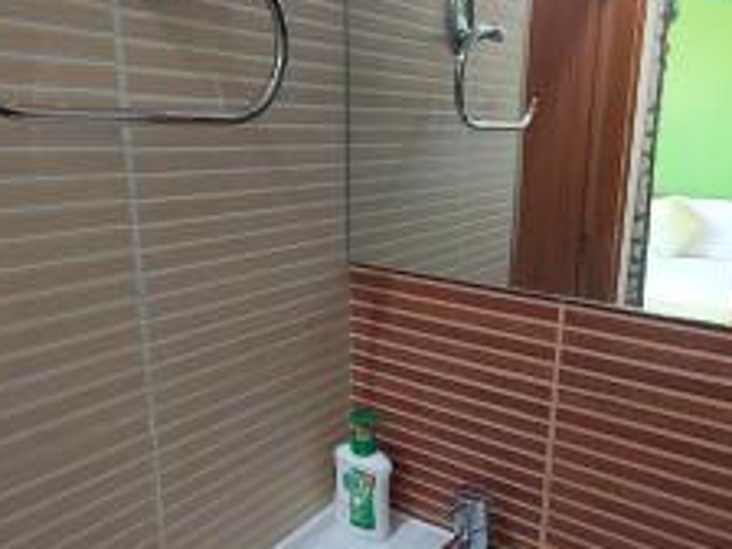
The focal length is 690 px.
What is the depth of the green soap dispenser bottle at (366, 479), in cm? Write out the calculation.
Opposite edges: (363, 405), (363, 534)
Actual span ≈ 17.8 cm
Apparent span = 534 - 405 = 129 px
Distance = focal length · actual span / apparent span = 690 · 17.8 / 129 = 95.2 cm
